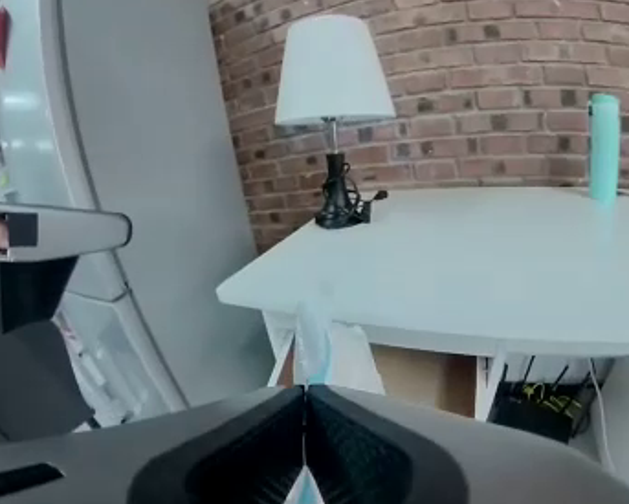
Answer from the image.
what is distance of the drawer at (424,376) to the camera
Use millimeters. 412 mm or so.
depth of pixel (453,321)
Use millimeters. It's 224 mm away.
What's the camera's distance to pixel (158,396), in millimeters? Somewhere near 592 mm.
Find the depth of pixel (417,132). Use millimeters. Roughly 676 mm.
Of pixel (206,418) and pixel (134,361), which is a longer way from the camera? Pixel (134,361) is deeper.
